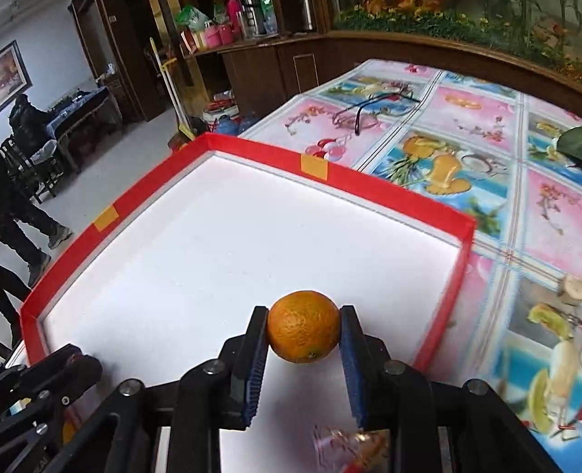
Input: Which is farther from the spot the photo was taken from, the spot at pixel (324, 45) or the spot at pixel (111, 214)?
Output: The spot at pixel (324, 45)
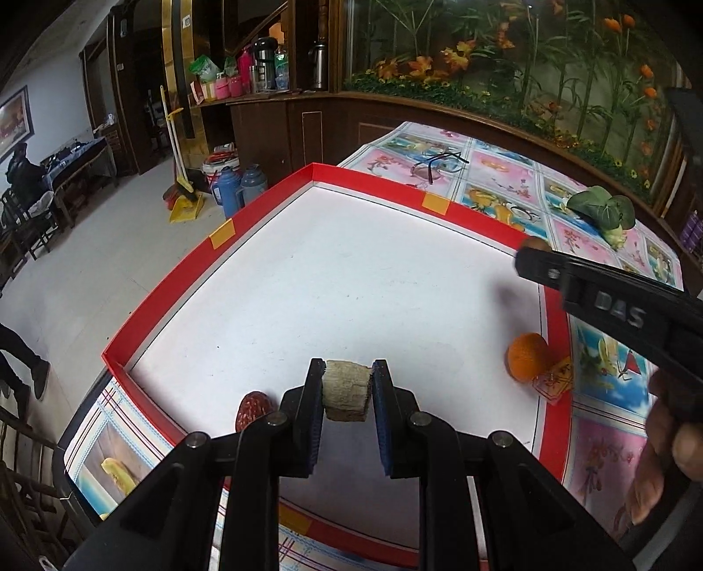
Input: Which is farther from the spot the photo was taken from, the spot at pixel (368, 421) or the spot at pixel (220, 223)?
Output: The spot at pixel (220, 223)
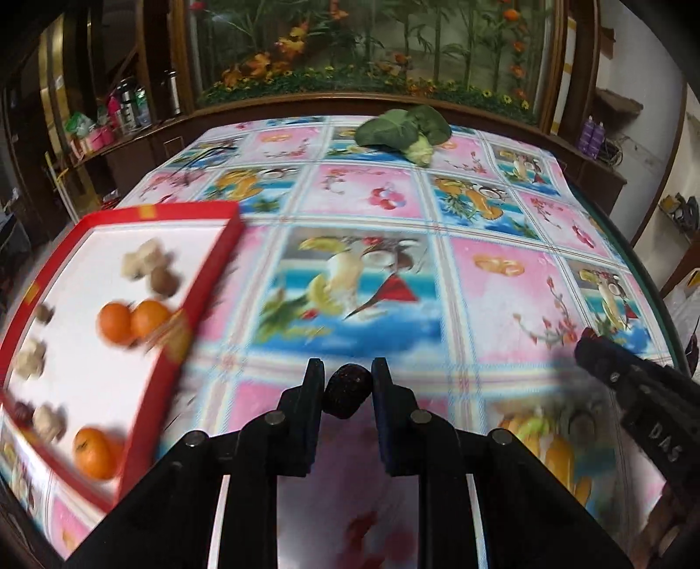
Input: Which is farther from the spot the photo was taken from, the spot at pixel (442, 424) or the spot at pixel (308, 165)?
Output: The spot at pixel (308, 165)
